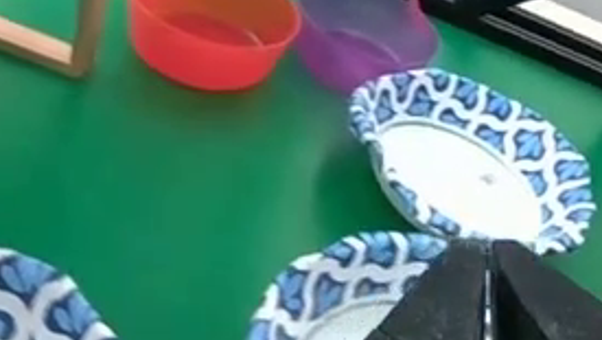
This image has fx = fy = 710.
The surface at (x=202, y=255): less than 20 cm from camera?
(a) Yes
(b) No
b
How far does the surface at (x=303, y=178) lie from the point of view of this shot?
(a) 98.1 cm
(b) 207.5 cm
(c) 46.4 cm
c
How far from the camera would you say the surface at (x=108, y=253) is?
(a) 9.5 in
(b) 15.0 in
b
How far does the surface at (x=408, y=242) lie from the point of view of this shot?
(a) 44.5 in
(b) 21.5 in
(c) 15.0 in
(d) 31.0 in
c
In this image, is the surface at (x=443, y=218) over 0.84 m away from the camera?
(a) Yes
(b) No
b
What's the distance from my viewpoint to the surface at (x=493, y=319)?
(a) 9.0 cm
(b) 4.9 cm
a
